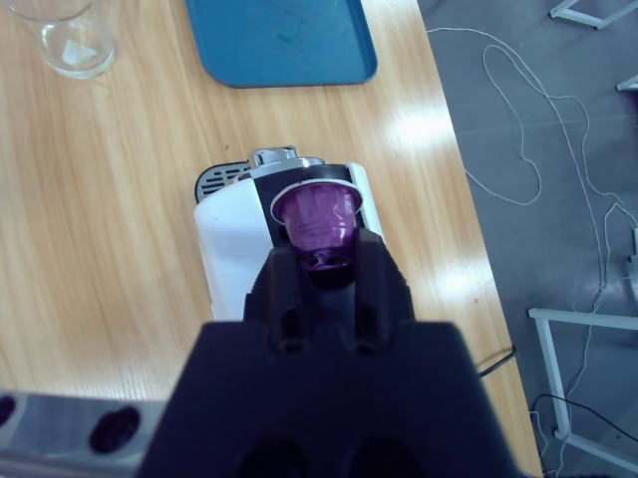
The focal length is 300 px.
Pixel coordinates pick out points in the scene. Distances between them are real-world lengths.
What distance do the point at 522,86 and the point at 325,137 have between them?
2.099 meters

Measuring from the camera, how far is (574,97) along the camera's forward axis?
2068 mm

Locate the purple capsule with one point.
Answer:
(316, 217)

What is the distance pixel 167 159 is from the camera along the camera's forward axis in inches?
12.40

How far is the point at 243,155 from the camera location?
0.347 metres

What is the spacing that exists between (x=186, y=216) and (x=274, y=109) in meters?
0.171

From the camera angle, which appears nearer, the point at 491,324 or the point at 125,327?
the point at 125,327

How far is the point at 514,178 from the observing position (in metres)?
1.728

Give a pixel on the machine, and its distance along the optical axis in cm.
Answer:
(239, 258), 13.7 cm

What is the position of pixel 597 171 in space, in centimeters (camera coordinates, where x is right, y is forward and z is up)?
(194.9, 209.5, 58.7)

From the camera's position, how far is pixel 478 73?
1.684m

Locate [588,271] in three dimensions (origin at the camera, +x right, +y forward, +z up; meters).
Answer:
(1.742, 1.949, -0.122)

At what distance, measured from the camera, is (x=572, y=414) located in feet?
5.860

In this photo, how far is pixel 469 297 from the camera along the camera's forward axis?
464 mm

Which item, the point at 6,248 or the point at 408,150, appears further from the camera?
the point at 408,150

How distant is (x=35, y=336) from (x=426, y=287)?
0.443m

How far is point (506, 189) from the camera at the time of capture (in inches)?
66.77

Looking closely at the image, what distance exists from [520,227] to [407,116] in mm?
1615

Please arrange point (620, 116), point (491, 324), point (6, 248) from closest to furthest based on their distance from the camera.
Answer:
point (6, 248), point (491, 324), point (620, 116)
